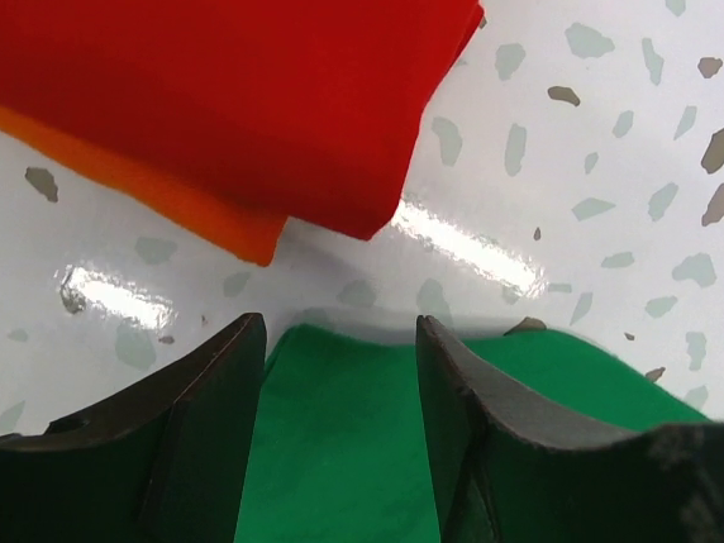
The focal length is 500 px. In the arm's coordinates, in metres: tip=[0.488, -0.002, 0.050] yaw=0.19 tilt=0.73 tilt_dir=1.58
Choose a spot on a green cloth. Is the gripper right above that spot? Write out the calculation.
Green cloth: pixel (347, 443)
Where the gripper would land: (327, 296)
Offset right in the image ≈ 0.007 m
Offset up in the image ≈ -0.059 m
Image right, in the arm's axes = (cos(yaw), sin(yaw)) = (cos(0.19), sin(0.19)) = (0.982, 0.189)
Image up, in the arm's axes = (-sin(yaw), cos(yaw)) = (-0.189, 0.982)
Move = offset right × image right + offset up × image up = 0.007 × (0.982, 0.189) + (-0.059) × (-0.189, 0.982) = (0.018, -0.057) m
New position = tip + move = (0.488, -0.002) + (0.018, -0.057) = (0.506, -0.059) m
Length of the move = √(0.018² + (-0.057)²) = 0.060 m
Lined up (within 0.02 m)? 0.060 ≥ 0.02, so no
